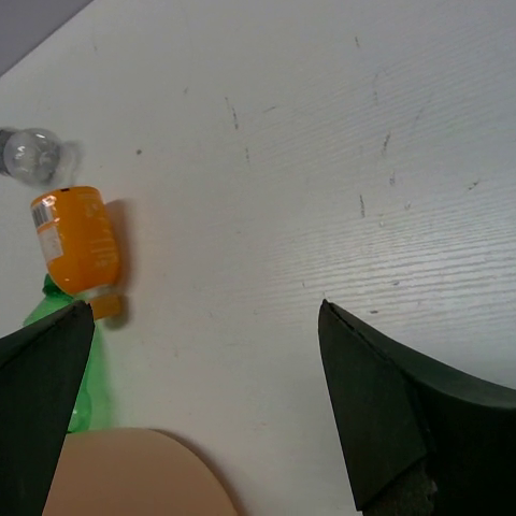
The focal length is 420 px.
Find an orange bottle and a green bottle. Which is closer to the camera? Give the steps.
Orange bottle: pixel (70, 217), depth: about 35.8 cm
Green bottle: pixel (91, 411), depth: about 40.0 cm
Depths: 35.8 < 40.0
Closer to the camera: orange bottle
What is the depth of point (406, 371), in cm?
8.7
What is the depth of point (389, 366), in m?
0.090
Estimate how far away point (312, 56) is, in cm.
30.8
